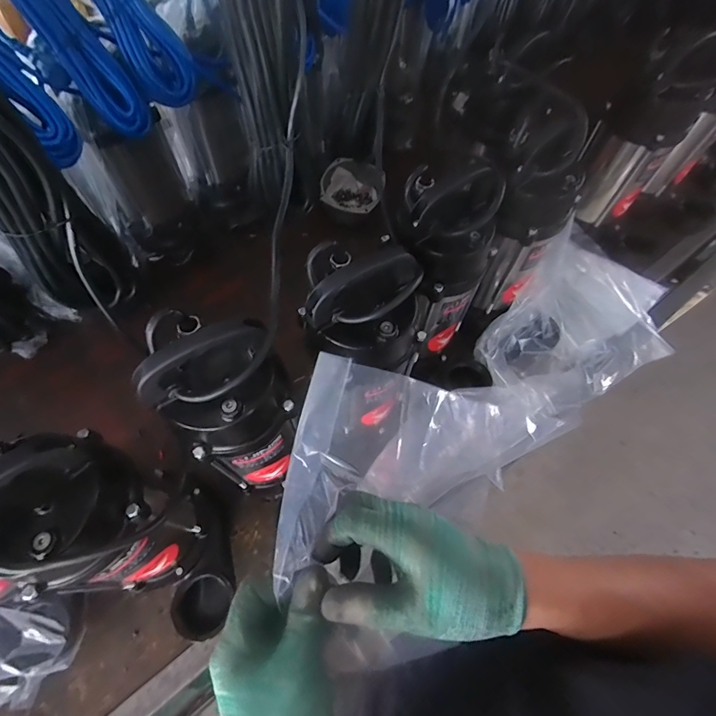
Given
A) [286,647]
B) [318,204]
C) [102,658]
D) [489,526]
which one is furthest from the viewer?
[489,526]

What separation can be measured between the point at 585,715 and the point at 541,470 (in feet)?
4.285

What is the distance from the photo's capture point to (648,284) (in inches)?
30.33

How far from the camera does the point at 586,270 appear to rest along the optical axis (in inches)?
28.59

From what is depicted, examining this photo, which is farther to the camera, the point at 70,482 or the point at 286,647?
the point at 70,482

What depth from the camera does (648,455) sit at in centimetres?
152.4

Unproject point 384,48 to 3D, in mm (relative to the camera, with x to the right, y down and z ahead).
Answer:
(29, -339, 455)

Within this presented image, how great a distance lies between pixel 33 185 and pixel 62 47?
30.6 centimetres

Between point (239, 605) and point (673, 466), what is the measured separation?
179.0cm

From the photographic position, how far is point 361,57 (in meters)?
0.458

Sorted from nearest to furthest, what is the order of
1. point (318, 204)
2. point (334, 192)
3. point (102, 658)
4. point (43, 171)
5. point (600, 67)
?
point (43, 171) < point (102, 658) < point (600, 67) < point (318, 204) < point (334, 192)

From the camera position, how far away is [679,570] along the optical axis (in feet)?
1.076

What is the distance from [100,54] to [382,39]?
1.151ft

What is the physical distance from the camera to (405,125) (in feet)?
3.330

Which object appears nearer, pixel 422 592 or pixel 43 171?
pixel 422 592

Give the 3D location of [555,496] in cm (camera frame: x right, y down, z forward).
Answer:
(68.6, 48.3, 143.0)

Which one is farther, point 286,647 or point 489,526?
point 489,526

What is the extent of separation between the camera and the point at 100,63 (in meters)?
0.506

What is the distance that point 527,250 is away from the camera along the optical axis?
0.558 metres

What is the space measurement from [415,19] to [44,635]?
1212mm

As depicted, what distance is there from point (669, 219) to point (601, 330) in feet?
1.224

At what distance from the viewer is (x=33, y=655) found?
456mm

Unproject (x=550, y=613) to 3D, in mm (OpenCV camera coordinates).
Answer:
(132, 176, 282)
